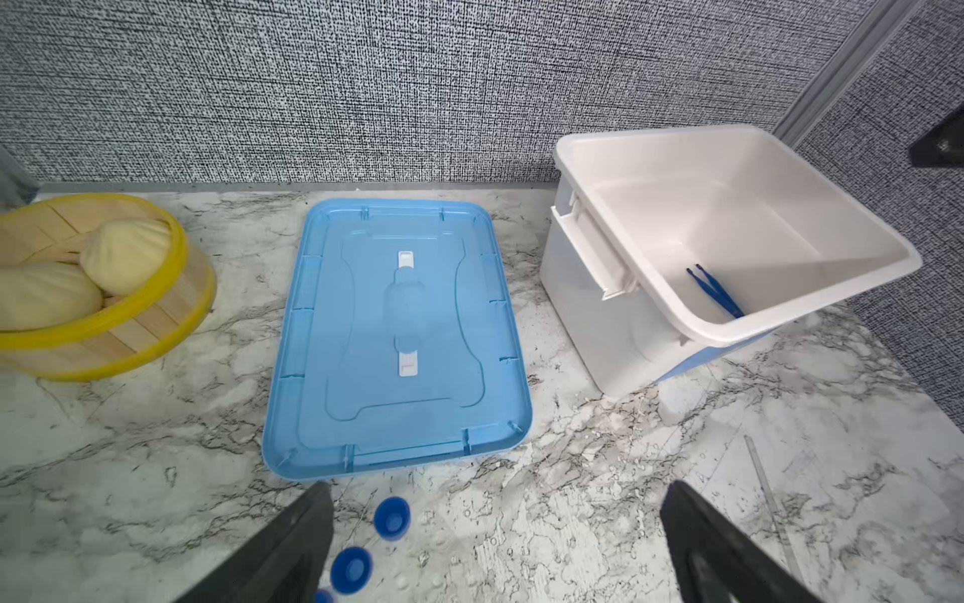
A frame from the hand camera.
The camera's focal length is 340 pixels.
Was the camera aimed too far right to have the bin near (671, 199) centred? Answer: No.
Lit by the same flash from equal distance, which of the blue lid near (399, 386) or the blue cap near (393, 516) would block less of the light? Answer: The blue cap.
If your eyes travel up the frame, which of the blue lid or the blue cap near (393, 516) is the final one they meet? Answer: The blue lid.
